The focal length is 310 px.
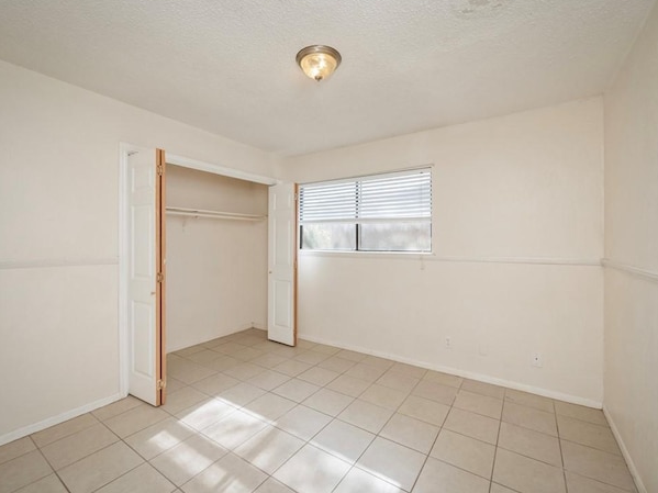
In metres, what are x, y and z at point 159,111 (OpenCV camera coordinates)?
(-1.61, -1.29, 2.87)

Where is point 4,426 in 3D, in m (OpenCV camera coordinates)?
(-2.21, 1.23, 2.07)

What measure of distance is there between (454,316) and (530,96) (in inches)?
83.4

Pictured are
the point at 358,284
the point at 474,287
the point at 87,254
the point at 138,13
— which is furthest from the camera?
the point at 358,284

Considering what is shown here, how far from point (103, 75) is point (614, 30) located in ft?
10.9

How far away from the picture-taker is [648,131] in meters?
1.71

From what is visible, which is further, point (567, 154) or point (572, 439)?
point (567, 154)

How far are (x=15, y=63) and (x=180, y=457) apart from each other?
290 cm

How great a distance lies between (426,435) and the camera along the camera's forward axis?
223cm

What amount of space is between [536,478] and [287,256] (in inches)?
120

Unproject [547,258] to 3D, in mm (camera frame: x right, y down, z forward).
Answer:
(1934, 104, 2768)

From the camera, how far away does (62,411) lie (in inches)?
91.7

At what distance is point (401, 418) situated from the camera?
243 centimetres

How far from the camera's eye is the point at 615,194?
2.28m

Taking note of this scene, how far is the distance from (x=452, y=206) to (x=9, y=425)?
13.2 ft

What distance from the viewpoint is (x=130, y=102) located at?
2676mm

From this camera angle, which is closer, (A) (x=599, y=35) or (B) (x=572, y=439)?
(A) (x=599, y=35)

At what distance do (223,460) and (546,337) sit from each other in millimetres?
2788

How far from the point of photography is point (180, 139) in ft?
10.3

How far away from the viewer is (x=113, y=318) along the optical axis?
103 inches

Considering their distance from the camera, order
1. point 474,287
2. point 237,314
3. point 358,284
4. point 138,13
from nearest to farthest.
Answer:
point 138,13, point 474,287, point 358,284, point 237,314

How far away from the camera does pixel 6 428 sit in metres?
2.07

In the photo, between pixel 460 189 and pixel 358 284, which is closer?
pixel 460 189
